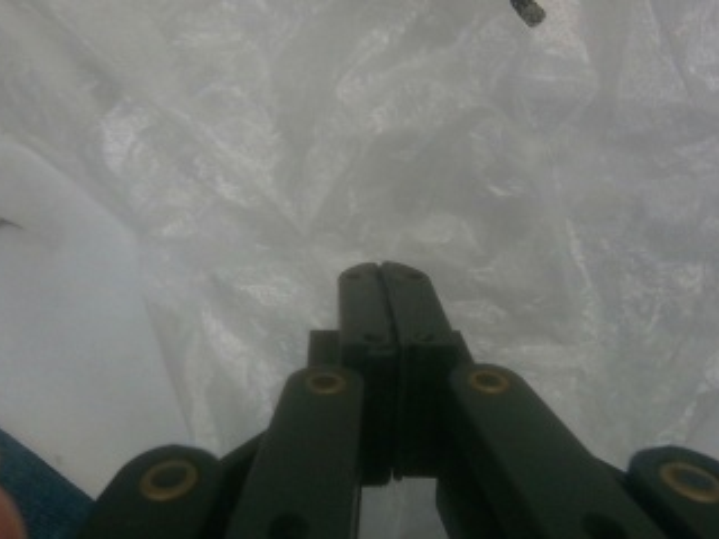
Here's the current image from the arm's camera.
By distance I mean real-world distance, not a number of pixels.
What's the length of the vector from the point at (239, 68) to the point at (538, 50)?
9.3 centimeters
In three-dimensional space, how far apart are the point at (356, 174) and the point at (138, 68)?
8.1 centimeters
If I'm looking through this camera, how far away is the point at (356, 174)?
14.0 centimeters
